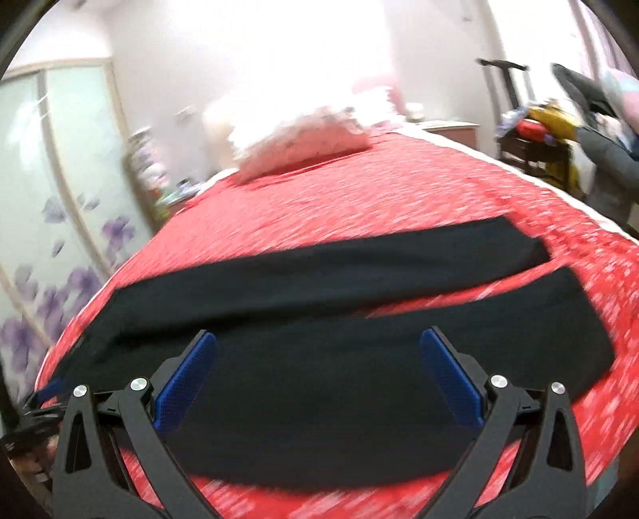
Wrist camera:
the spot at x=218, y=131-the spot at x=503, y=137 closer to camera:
spot at x=503, y=137
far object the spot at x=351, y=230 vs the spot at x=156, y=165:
spot at x=156, y=165
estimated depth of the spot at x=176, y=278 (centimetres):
48.9
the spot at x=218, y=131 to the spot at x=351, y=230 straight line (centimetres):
175.5
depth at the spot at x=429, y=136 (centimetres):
109.7
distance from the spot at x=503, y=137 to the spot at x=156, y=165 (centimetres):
273.8
